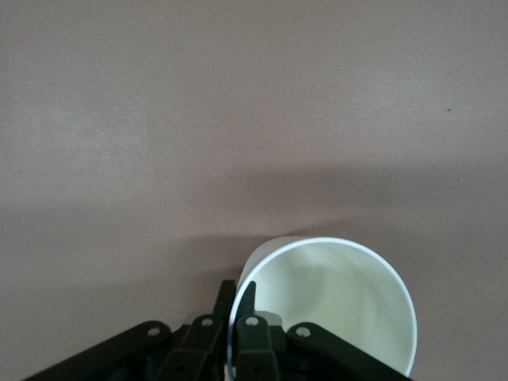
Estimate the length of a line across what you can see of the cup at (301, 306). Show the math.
Real size: about 8.1 cm
Endpoints: (231, 308), (412, 305)
Apparent size = sqrt((412 - 231)^2 + (308 - 305)^2) = 181 px
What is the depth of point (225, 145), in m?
0.200
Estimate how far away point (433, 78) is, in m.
0.205
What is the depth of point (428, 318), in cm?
22.3
